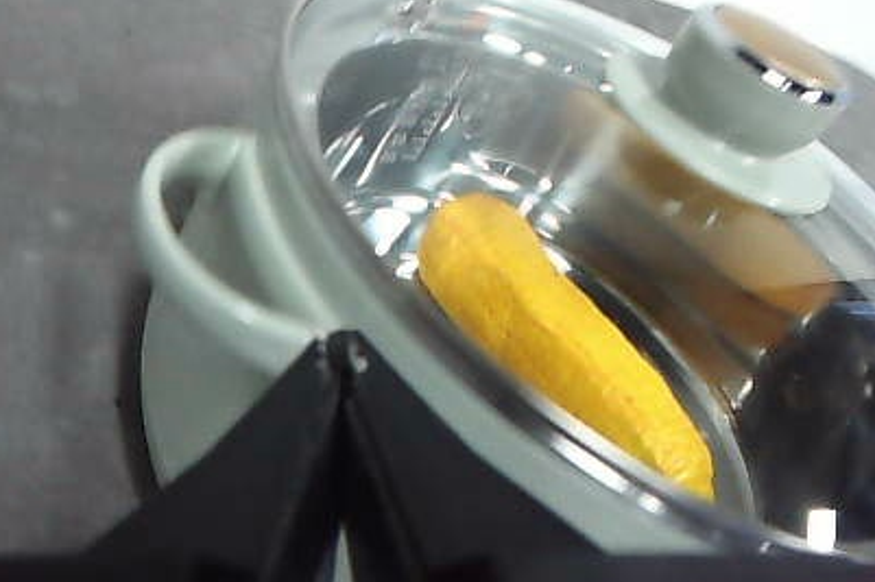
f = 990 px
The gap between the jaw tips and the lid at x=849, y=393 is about 27.0 cm.
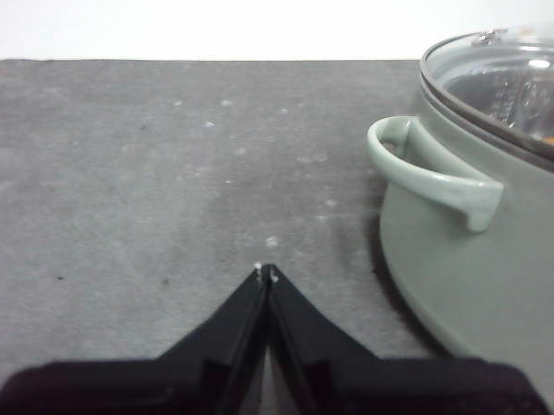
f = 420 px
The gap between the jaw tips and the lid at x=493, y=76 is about 26.0 cm.
